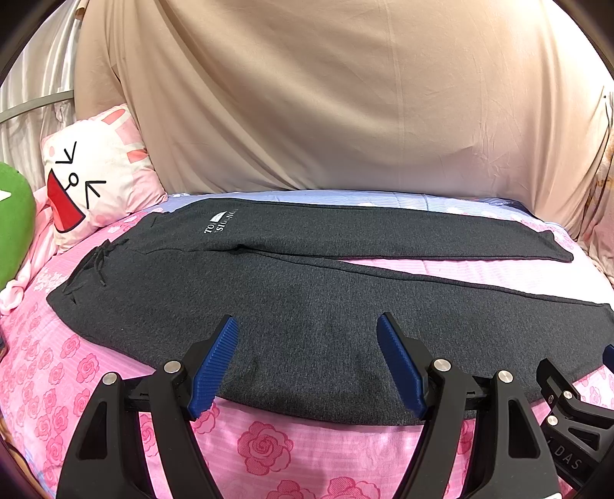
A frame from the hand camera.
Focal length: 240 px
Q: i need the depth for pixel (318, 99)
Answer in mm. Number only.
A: 369
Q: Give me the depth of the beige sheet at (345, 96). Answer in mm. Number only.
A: 357
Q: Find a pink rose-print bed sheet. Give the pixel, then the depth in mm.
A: (265, 444), 117 millimetres
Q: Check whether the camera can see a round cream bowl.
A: No
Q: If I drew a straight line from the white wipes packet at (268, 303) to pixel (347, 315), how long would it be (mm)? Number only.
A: Not in view
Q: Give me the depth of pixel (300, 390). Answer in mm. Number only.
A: 152
